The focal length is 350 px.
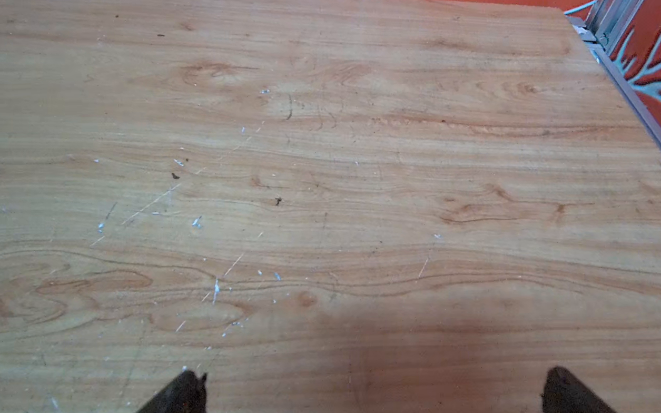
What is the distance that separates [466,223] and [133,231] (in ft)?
0.64

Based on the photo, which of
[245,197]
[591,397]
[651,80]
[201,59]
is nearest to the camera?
[591,397]

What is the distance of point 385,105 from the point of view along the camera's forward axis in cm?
27.9

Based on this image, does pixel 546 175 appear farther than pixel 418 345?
Yes

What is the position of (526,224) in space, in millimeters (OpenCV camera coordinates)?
(125, 11, 212)

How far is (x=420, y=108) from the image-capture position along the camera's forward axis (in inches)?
10.89

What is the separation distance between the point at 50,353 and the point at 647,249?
325mm

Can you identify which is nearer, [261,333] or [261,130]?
[261,333]

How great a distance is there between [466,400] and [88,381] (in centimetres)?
16.8

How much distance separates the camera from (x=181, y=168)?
0.802ft

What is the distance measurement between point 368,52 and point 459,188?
161 millimetres

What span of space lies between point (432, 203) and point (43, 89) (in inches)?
11.78

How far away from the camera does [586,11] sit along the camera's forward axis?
39.3 centimetres

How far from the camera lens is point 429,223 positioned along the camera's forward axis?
215mm

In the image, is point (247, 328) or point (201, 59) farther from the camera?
point (201, 59)

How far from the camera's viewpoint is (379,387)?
166 millimetres

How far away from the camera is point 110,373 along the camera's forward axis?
176 millimetres

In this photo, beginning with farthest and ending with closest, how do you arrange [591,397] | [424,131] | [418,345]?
[424,131] > [418,345] > [591,397]

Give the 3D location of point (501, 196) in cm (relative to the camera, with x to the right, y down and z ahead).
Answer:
(11.5, -0.7, 22.6)

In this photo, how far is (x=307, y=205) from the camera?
0.23 meters

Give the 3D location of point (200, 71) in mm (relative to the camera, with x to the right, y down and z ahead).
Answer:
(-105, -106, 305)

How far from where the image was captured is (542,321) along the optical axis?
7.04 inches

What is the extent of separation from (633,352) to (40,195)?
34.1cm
